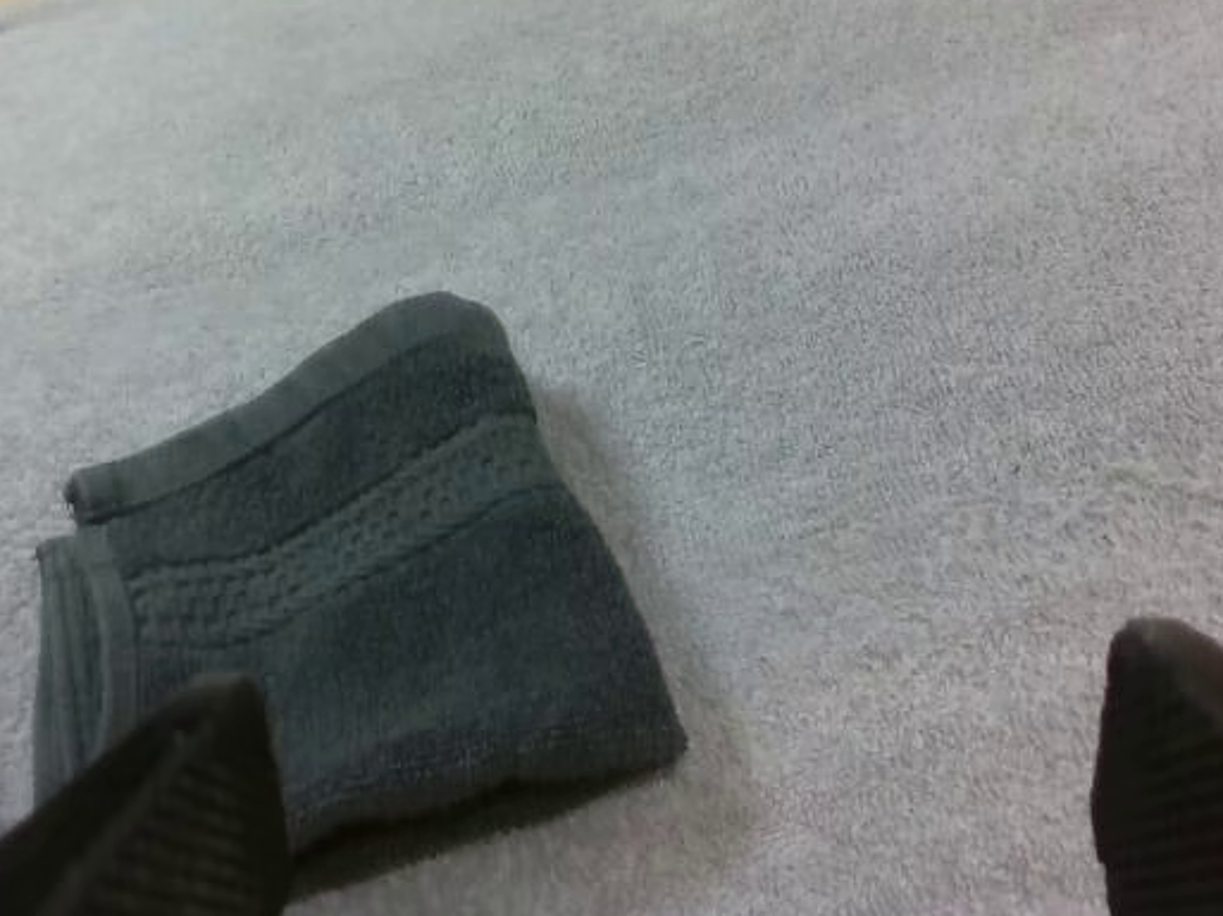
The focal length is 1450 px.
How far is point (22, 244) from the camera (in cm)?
52.6
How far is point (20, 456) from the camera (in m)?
0.453
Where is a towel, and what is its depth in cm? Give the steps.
Location: (365, 542)
Edge pixels: (37, 708), (585, 514)
Size in the image = √((585 - 37)² + (708 - 514)²) = 581 px
Real size ≈ 14.6 cm
Distance from the camera = focal length · real size / size in the image = 1450 · 14.6 / 581 = 36.4 cm
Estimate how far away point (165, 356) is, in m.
0.470
